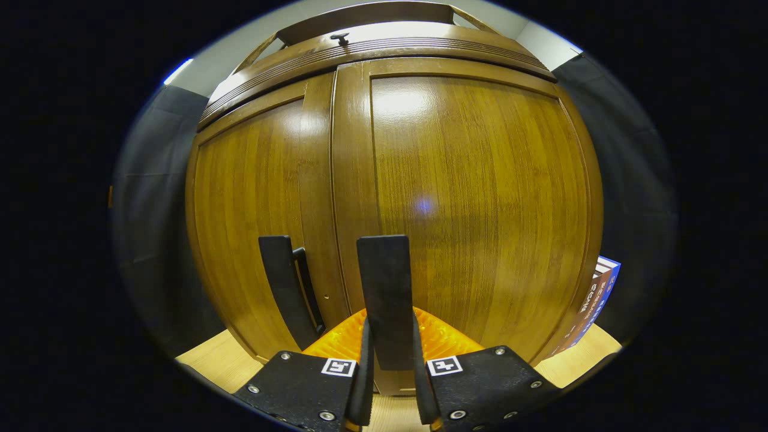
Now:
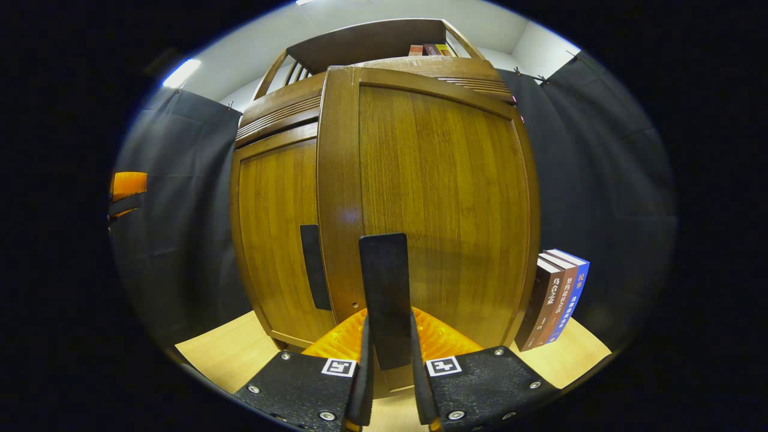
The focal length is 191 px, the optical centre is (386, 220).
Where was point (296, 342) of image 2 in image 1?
hidden
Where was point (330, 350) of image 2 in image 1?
on the gripper
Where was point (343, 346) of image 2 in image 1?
on the gripper
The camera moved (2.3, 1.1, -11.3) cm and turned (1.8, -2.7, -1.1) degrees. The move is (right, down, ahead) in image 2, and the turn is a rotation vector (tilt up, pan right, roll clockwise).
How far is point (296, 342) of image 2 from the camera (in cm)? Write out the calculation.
Match in image 1: hidden, so can't triangulate
Estimated depth ≈ 32.6 cm
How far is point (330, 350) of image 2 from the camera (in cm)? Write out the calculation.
Match in image 1: it moves with the camera, so can't triangulate
Estimated depth ≈ 8.2 cm
